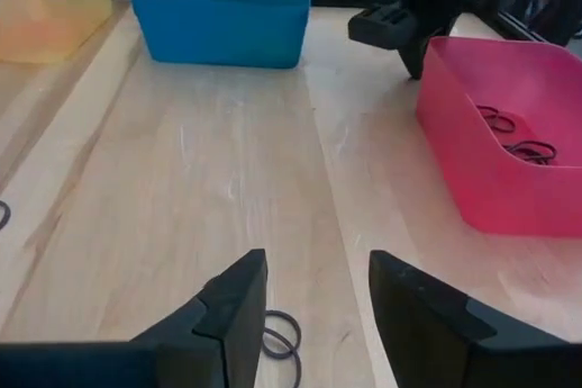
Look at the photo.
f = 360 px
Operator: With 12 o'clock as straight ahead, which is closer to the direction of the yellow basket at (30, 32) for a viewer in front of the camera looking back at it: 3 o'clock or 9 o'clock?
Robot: 3 o'clock.
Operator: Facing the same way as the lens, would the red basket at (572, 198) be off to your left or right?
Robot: Right.
